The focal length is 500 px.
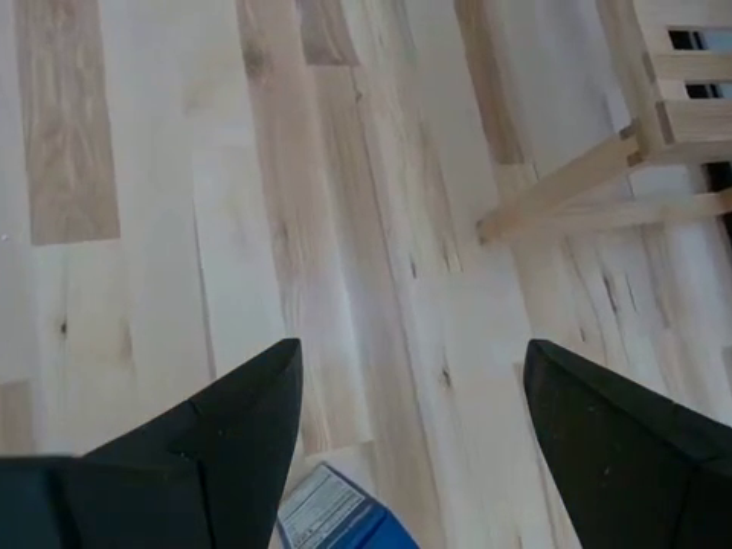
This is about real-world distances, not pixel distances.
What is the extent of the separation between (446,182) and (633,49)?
0.535 feet

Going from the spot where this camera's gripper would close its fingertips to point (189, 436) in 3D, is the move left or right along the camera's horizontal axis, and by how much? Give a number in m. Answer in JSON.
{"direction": "left", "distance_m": 0.034}

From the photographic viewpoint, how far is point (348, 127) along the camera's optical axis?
35.2 centimetres

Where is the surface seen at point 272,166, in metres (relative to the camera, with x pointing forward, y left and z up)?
(0.329, 0.063, 0.072)

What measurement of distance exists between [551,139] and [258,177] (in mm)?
240

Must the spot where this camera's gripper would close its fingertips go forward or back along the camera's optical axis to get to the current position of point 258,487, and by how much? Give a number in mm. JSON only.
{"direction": "back", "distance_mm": 33}

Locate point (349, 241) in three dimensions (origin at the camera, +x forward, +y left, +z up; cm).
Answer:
(33.3, 1.1, 2.2)

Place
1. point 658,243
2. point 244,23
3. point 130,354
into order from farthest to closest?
point 658,243 → point 244,23 → point 130,354

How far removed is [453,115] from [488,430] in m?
0.234

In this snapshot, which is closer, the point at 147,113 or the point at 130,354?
the point at 130,354

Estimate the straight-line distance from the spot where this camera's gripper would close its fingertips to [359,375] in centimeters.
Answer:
21.1

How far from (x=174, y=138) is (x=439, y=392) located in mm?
239

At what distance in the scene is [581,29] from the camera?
43.8cm

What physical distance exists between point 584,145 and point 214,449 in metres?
0.425

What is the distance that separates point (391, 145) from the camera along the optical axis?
1.177ft

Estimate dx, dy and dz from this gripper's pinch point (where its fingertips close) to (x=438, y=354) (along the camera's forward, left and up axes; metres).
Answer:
(0.224, -0.037, -0.035)

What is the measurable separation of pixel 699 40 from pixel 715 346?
0.278m

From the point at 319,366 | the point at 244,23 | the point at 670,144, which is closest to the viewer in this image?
the point at 670,144

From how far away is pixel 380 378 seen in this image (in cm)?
31.8

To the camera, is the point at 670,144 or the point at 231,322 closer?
the point at 670,144

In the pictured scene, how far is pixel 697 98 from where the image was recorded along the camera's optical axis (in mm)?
219

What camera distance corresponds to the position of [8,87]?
11.48 inches

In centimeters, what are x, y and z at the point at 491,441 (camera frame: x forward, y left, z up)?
(33.1, -8.5, -11.3)

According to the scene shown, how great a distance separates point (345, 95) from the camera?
1.169ft

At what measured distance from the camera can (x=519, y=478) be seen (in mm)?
331

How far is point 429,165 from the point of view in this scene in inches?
14.31
